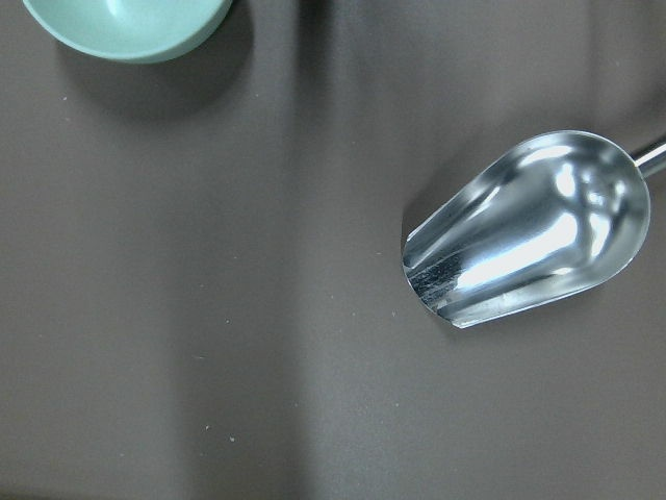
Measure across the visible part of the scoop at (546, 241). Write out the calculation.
Physical span ≈ 9.8 cm
Endpoints: (515, 146), (565, 296)
Apparent span = √((565 − 515)² + (296 − 146)²) = 158 px
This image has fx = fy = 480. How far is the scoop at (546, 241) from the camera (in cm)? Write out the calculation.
Depth = focal length × physical span / apparent span = 480 × 9.8 / 158 = 29.8 cm
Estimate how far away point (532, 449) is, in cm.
33.3
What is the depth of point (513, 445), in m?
0.333
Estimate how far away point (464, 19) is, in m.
0.319
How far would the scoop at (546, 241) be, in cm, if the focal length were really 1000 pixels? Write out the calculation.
Depth = focal length × physical span / apparent span = 1000 × 9.8 / 158 = 62.0 cm
